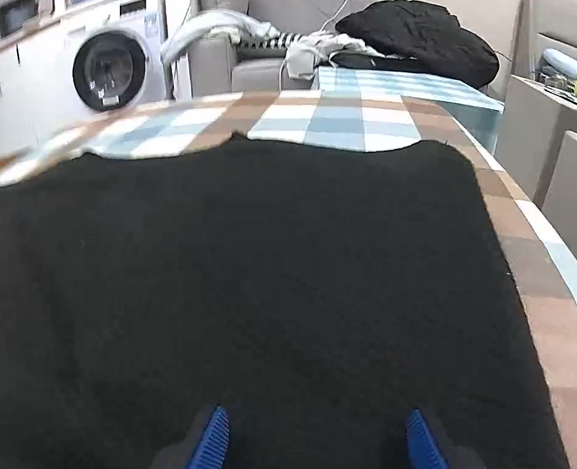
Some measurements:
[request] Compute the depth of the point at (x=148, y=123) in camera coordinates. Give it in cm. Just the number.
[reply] 52.9
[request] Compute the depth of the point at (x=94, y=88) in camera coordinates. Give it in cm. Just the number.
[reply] 208.5
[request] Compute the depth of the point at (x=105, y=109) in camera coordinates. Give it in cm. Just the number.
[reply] 208.3
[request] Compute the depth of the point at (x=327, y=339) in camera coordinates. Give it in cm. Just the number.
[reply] 14.8
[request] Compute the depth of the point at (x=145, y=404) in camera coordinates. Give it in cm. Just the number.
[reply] 12.5
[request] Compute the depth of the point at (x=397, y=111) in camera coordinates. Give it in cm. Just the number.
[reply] 52.2
